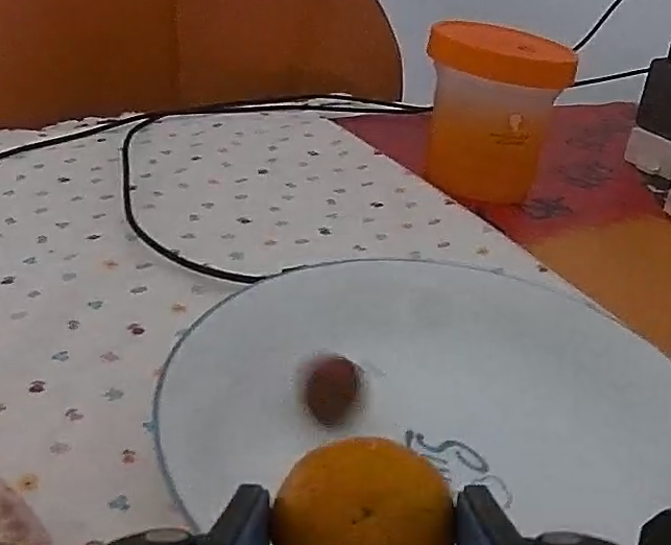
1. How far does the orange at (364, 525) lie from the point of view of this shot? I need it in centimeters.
13.0 cm
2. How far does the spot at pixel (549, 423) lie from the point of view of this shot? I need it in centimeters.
29.9 cm
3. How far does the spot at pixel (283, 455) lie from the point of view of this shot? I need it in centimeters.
26.4 cm
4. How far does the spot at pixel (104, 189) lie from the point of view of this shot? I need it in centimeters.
45.7 cm
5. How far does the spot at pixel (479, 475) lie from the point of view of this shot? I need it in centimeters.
27.3 cm
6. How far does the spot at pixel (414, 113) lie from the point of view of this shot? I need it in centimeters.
66.4 cm
